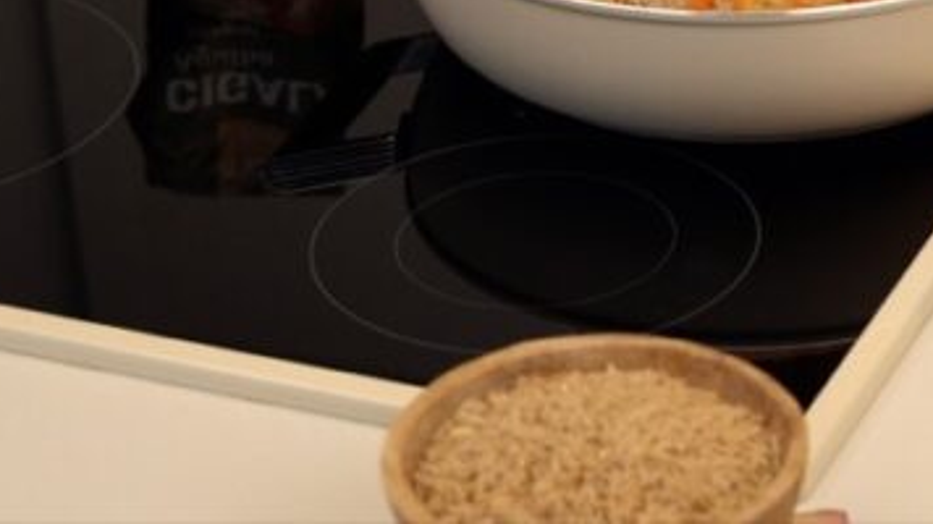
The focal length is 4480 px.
How long is it, the wooden bowl of rice on counter located at (598, 438)?

Approx. 0.13 metres.

